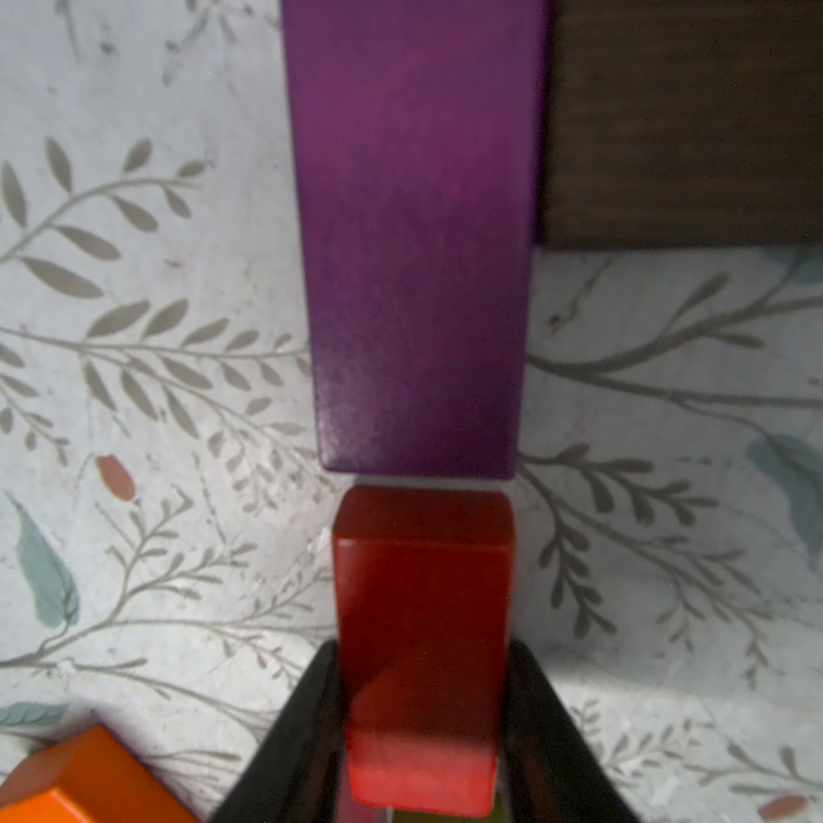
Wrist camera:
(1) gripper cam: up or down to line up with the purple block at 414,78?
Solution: Up.
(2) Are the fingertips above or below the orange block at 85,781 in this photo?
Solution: Above.
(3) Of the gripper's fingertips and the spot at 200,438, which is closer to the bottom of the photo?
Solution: The gripper's fingertips.
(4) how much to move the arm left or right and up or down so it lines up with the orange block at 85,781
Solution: 0.08 meters left, 0.03 meters down.
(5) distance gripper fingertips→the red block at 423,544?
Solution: 0.04 meters.
